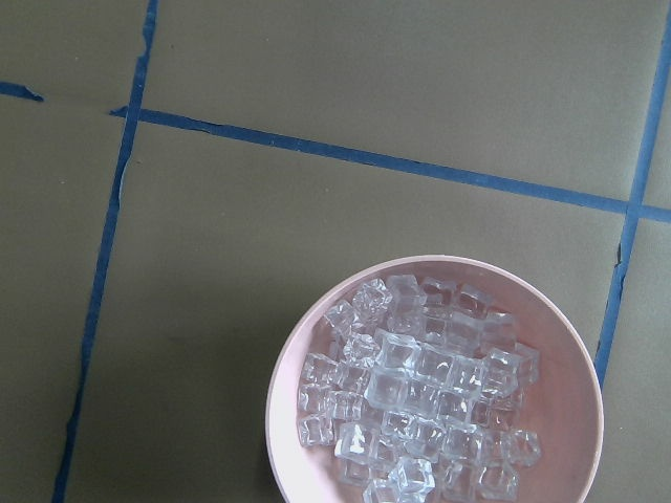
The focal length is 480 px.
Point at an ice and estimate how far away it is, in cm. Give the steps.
Pixel: (316, 429)
Endpoints: (299, 430), (332, 429)
Apparent size = √((332 - 299)² + (430 - 429)²) = 33 px
Physical size ≈ 2.3 cm
Distance = focal length · physical size / apparent size = 480 · 2.3 / 33 = 33.5 cm
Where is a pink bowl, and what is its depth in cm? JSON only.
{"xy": [562, 408], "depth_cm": 32.0}
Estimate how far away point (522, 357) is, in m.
0.335
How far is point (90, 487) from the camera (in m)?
0.395
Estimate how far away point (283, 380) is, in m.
0.308
